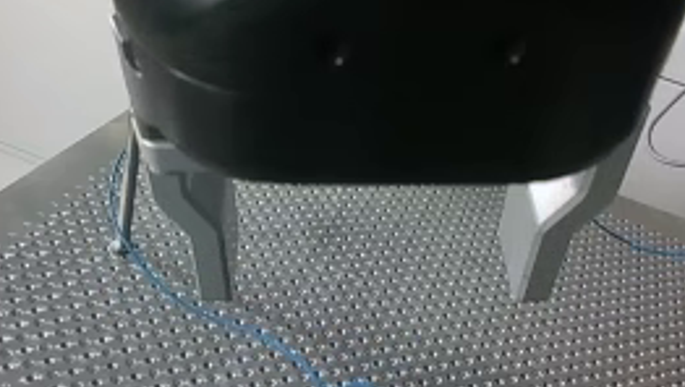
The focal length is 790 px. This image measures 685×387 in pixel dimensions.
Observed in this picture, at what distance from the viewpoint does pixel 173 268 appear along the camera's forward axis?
2.285 ft

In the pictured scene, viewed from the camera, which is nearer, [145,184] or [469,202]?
[145,184]

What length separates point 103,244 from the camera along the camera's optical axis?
701 millimetres

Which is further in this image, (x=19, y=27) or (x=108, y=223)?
(x=19, y=27)

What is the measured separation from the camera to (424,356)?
67.8 centimetres

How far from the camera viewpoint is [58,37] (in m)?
1.757

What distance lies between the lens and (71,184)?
0.763 metres

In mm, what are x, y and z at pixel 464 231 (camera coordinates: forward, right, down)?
(871, 133, 42)

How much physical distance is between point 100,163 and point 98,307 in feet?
0.729

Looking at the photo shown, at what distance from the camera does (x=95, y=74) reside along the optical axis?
177.0 centimetres

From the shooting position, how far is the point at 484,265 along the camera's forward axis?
2.702 ft

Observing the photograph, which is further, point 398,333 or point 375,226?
point 375,226

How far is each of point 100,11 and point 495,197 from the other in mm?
1086

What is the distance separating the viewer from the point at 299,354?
643 millimetres

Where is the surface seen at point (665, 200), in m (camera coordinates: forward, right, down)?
(1.480, 0.589, 0.013)

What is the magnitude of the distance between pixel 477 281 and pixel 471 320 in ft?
0.211

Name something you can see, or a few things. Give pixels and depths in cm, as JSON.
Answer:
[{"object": "thin post", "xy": [126, 202], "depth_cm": 67.4}]

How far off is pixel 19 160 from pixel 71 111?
226 millimetres
